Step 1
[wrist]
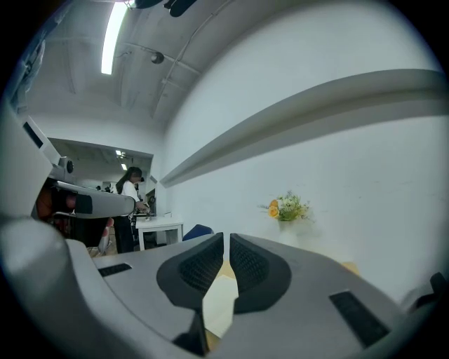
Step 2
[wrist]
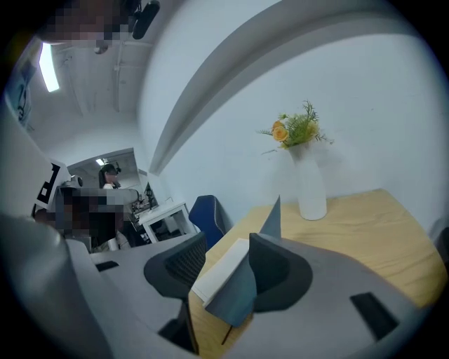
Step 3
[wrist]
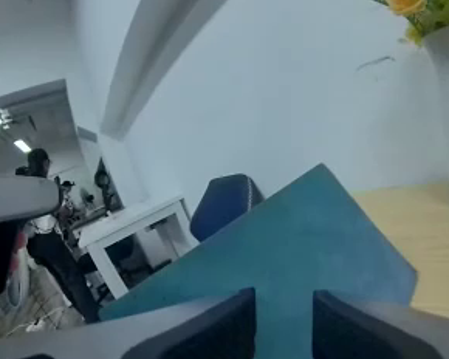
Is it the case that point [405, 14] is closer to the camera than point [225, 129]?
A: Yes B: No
A

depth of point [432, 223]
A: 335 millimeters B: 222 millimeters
B

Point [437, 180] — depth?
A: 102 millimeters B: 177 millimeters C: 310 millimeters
C

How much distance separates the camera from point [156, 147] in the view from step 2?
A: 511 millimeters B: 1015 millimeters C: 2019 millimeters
B

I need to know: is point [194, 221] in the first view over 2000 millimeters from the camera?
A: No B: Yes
A

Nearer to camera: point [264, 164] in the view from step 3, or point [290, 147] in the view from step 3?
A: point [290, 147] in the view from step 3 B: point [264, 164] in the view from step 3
A

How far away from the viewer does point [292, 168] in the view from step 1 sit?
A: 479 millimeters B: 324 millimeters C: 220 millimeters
A

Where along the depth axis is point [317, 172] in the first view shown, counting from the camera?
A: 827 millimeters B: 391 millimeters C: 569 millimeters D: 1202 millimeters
B

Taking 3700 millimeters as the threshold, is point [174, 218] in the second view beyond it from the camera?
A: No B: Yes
A

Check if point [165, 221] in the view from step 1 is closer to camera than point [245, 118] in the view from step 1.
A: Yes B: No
B

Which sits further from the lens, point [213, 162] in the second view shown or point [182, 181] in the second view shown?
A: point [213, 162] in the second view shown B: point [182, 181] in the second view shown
B

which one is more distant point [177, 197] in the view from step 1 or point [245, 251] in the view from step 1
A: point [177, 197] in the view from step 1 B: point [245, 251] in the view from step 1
A

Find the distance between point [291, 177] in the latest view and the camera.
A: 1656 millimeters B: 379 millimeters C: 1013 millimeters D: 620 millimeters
D

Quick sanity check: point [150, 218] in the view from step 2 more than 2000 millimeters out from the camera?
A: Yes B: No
B

